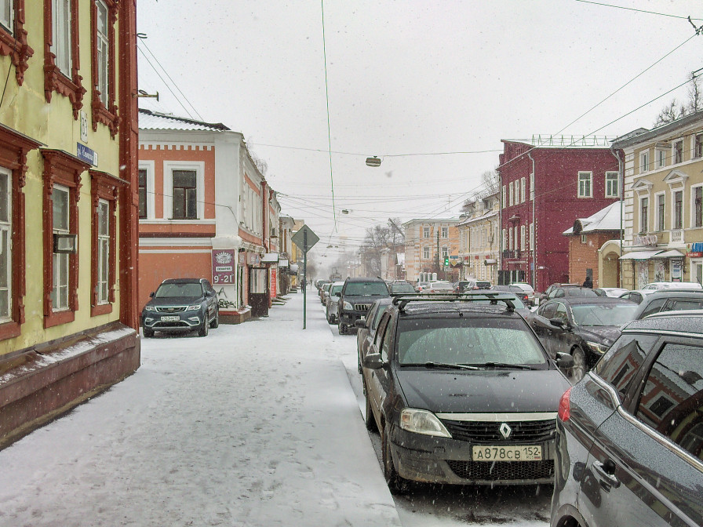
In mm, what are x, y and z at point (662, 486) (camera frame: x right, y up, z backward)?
(1035, -743, -2034)

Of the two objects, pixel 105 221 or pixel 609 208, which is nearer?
pixel 105 221

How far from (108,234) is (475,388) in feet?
26.0

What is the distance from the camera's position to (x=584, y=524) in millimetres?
2501

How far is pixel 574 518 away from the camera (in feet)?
8.66

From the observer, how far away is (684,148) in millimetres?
30417

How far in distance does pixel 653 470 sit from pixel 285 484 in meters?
3.40

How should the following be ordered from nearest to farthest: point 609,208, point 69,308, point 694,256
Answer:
point 69,308, point 694,256, point 609,208

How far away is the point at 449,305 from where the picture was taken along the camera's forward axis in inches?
264

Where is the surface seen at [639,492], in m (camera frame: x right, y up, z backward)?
(1.01, -0.80, -2.13)

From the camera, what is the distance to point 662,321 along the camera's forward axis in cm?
262

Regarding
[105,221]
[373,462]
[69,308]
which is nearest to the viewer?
[373,462]

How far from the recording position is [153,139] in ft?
73.4

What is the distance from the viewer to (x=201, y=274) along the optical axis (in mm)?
22821

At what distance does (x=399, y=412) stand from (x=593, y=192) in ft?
163

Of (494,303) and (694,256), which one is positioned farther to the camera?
(694,256)

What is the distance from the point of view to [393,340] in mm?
6106

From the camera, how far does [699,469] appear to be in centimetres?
195

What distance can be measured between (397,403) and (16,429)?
13.9 ft

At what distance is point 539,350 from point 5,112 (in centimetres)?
617

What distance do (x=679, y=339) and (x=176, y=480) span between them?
4024 mm

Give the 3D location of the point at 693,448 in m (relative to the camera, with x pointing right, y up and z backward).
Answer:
(1.15, -0.62, -2.06)
